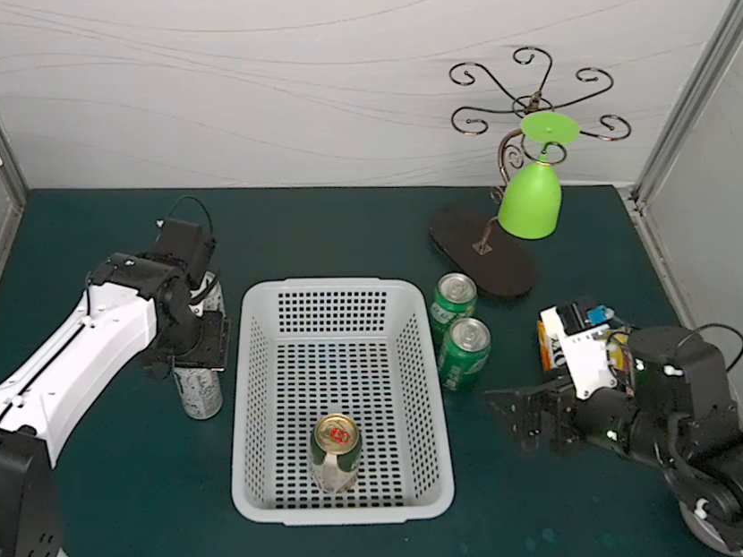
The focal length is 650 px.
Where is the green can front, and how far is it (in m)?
(467, 341), 0.910 m
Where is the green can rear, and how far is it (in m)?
(456, 295), 0.961 m
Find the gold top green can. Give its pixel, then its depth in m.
(337, 441), 0.808 m
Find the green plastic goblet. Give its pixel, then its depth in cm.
(530, 209), 94.0 cm
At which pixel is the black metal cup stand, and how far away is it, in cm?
(497, 256), 113.9 cm
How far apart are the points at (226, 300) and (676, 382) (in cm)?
60.3
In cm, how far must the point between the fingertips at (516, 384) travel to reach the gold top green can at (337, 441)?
22.8
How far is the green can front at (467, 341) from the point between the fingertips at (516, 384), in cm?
18.2
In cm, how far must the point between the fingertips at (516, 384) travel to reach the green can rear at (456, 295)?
24.6
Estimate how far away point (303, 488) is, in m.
0.882
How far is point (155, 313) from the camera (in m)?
0.610
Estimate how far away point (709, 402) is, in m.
0.520
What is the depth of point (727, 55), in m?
1.031
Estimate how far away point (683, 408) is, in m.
0.525
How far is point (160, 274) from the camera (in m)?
0.628
